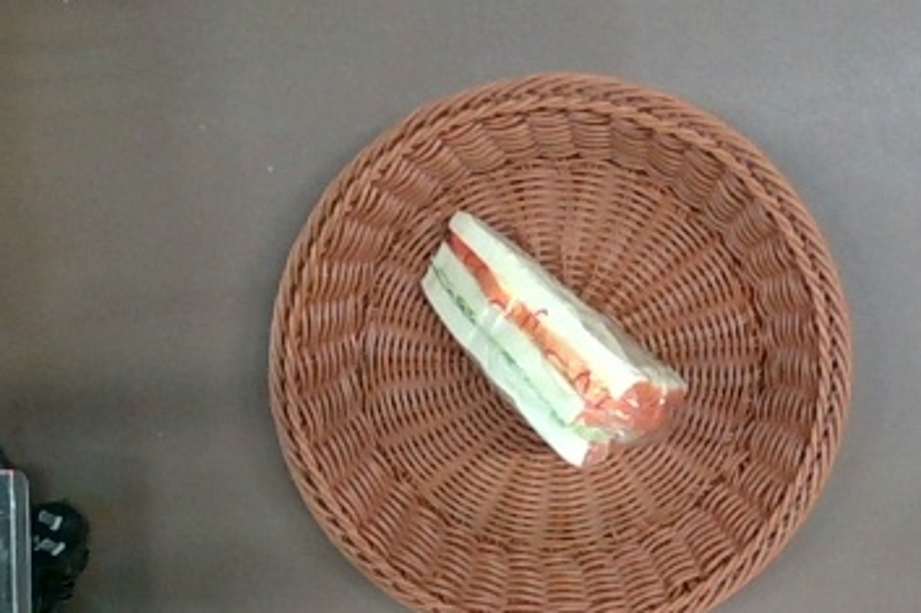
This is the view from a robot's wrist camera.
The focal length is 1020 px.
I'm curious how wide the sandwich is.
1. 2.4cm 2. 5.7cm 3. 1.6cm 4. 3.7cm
2. 5.7cm

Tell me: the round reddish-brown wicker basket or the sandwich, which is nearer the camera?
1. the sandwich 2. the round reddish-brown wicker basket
1. the sandwich

